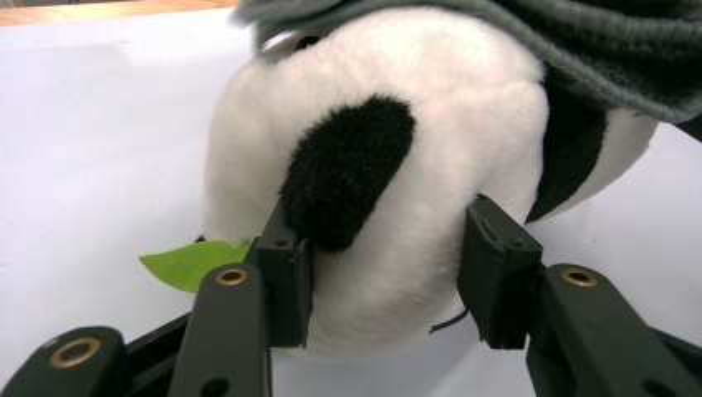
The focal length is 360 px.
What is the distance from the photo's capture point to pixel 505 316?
75 mm

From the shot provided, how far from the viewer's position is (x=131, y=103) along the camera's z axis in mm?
226

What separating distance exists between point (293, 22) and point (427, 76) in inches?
1.81

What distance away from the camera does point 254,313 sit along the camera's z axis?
6.0 cm

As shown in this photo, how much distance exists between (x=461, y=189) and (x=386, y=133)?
24 millimetres

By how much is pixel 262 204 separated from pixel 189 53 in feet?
0.714

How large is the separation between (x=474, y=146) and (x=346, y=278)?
0.049 metres

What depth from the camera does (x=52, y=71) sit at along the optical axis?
0.742 ft

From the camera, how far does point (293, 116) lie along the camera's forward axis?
10.5 cm

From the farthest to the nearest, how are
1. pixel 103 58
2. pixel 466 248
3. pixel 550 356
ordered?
pixel 103 58 > pixel 466 248 > pixel 550 356

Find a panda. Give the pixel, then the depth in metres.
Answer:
[389,156], 0.096 metres

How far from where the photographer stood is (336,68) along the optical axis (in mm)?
101

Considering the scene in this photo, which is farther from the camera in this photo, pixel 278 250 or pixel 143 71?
pixel 143 71

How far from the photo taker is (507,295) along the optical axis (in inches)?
2.90

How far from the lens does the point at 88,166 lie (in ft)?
0.623

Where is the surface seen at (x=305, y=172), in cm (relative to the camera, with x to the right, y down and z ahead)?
(-1.0, -0.6, 8.2)

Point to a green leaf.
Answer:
[194,263]

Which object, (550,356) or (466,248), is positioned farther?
(466,248)

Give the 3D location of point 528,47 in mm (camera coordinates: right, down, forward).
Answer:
(53, -46, 107)
